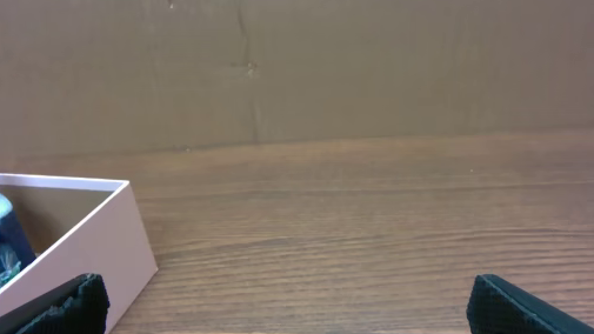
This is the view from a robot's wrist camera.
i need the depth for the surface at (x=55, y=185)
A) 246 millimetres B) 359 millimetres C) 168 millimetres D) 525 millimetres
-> B
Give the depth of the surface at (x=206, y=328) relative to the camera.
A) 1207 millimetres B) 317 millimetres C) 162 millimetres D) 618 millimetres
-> B
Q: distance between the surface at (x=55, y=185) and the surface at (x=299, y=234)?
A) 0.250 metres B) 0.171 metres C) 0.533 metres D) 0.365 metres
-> A
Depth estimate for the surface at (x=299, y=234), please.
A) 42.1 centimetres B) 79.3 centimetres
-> A
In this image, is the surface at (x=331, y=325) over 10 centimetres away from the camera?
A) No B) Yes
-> B
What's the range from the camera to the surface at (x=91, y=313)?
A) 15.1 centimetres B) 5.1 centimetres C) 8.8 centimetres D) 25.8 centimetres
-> C
